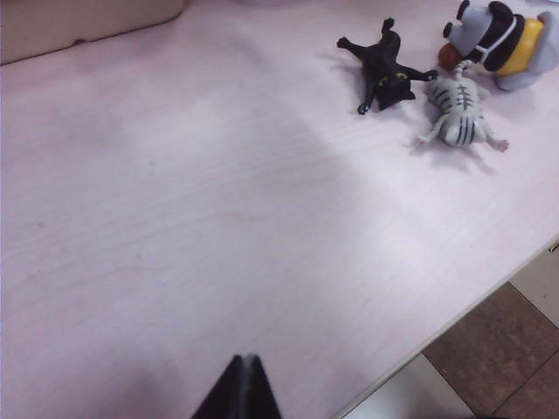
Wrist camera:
What's the approach distance from the fingertips to the zebra doll in centimetres? A rough figure will do.
13
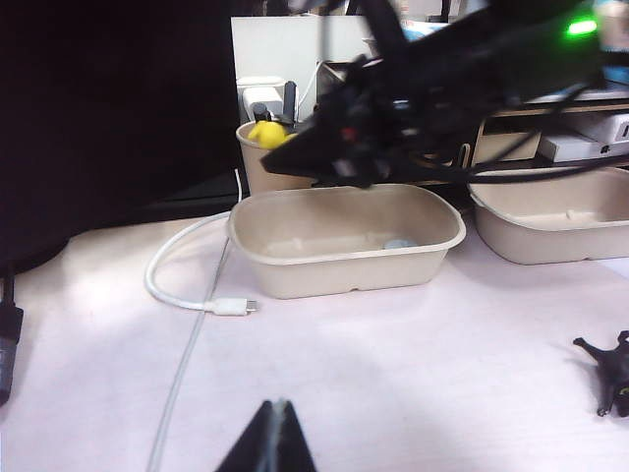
What's the approach distance from the fingertips to the black monitor in centimetres? A rough figure will do.
26
